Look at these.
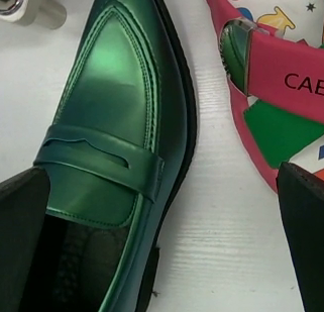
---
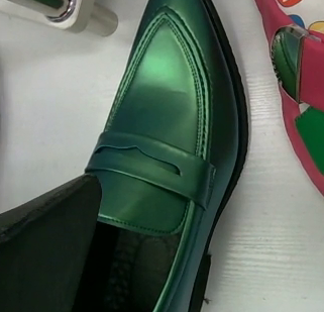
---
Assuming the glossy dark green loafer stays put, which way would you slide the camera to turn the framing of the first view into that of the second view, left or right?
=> left
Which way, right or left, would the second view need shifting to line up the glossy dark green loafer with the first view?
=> left
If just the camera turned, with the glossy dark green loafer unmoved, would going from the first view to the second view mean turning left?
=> yes
